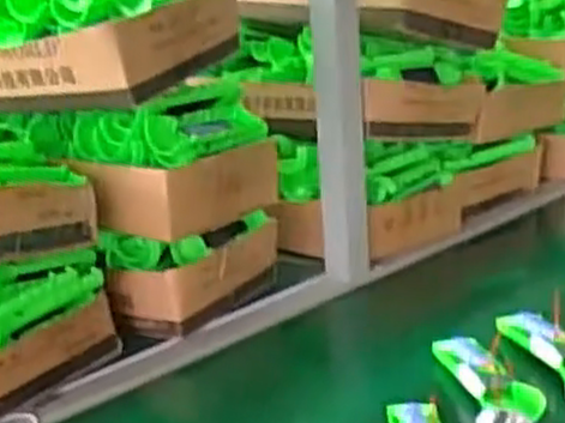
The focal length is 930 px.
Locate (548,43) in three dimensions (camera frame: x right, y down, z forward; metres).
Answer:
(0.423, -0.267, 1.577)

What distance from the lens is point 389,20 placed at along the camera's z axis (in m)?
1.220

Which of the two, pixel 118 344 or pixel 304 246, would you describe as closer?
pixel 118 344

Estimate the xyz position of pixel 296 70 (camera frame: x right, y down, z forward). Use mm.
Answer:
(17, -197, 1332)

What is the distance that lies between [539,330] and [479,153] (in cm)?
49.9

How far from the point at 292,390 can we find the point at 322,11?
0.481 metres

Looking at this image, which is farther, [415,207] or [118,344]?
[415,207]

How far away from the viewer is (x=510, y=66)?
1.424m

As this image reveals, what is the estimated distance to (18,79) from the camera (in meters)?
0.993

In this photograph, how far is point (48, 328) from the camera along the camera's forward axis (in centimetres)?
96.7

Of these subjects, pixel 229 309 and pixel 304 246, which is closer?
pixel 229 309

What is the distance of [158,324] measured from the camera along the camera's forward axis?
107.9 centimetres

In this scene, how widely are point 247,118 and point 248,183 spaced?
0.084m

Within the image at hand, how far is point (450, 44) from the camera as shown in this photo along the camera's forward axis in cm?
138.6

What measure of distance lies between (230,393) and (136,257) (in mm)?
211

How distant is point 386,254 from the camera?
128.6 cm

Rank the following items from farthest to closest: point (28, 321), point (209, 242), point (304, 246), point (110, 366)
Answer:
1. point (304, 246)
2. point (209, 242)
3. point (110, 366)
4. point (28, 321)

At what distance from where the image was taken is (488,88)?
1.378 metres

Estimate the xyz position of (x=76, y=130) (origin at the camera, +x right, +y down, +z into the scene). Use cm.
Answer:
(-24.5, -9.7, 109.0)

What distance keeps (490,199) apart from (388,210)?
0.274 m

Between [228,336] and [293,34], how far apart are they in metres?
0.496

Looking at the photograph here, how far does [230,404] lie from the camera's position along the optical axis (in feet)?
3.746

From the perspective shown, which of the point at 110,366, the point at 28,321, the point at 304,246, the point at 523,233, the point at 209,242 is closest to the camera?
the point at 28,321
